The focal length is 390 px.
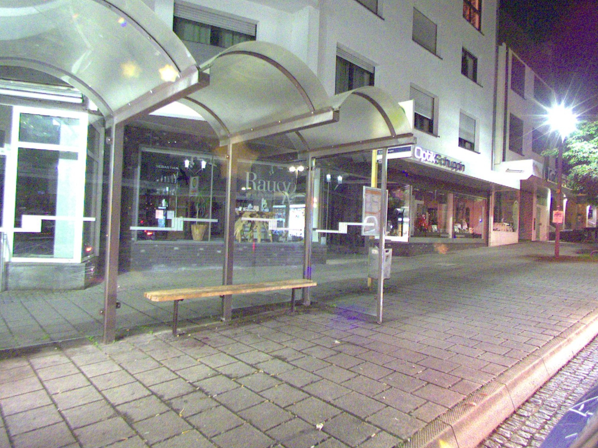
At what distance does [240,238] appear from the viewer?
9.99 metres

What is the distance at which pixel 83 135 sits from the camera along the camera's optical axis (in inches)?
295

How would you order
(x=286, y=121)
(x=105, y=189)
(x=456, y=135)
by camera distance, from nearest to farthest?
1. (x=286, y=121)
2. (x=105, y=189)
3. (x=456, y=135)

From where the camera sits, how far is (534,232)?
24.3 meters

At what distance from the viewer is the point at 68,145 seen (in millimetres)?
6476

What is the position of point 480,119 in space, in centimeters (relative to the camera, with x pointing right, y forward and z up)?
(816, 1828, 458)

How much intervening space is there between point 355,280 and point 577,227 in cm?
3077

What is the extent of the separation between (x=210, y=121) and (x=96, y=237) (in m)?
4.25

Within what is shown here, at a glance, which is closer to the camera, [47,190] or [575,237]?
[47,190]

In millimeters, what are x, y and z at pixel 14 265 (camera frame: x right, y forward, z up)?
(-4727, 6143, -674)

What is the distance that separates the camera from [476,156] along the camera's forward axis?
17.8 m

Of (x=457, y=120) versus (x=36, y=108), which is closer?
(x=36, y=108)

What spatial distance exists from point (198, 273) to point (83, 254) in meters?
2.34

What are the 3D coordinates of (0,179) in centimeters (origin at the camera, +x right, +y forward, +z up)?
(-1161, 1428, 166)

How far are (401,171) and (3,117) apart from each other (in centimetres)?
1128

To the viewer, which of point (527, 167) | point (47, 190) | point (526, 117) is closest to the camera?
point (47, 190)

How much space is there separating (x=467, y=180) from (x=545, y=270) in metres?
7.23

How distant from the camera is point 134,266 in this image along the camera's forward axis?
28.0 feet

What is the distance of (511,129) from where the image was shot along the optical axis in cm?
1993

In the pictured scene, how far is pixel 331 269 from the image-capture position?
980 cm

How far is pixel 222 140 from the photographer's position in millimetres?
5126

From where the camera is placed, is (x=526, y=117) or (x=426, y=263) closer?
(x=426, y=263)

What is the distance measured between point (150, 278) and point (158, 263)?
1.19 m
